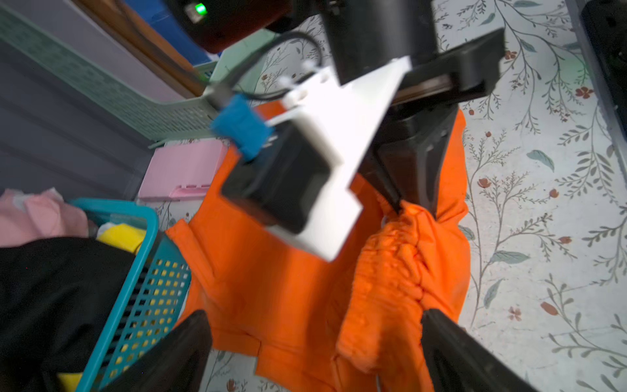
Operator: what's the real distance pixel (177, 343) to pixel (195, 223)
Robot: 27.0 cm.
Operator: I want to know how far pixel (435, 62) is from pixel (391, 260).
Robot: 9.7 cm.
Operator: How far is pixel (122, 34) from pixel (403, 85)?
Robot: 36.7 cm.
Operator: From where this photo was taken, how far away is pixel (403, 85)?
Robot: 9.6 cm.
